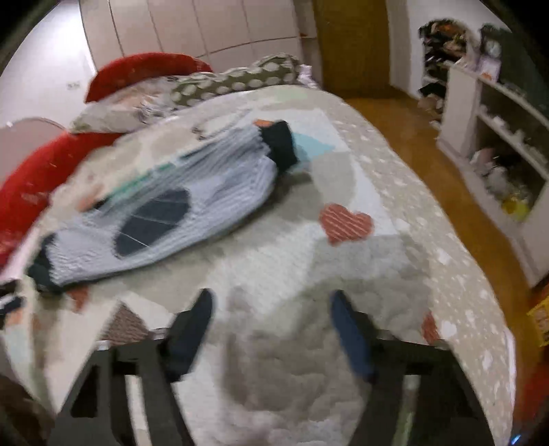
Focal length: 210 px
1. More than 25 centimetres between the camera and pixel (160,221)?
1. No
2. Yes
1
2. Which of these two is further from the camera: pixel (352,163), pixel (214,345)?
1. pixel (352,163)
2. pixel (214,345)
1
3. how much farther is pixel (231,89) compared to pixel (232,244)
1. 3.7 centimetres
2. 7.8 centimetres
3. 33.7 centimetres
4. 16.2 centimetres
3
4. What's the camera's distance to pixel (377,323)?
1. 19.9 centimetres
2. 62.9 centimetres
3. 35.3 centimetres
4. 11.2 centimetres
4
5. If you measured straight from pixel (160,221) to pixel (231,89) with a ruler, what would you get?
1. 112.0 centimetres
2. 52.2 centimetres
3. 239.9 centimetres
2
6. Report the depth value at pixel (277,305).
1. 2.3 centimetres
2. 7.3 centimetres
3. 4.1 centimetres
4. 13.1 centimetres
4
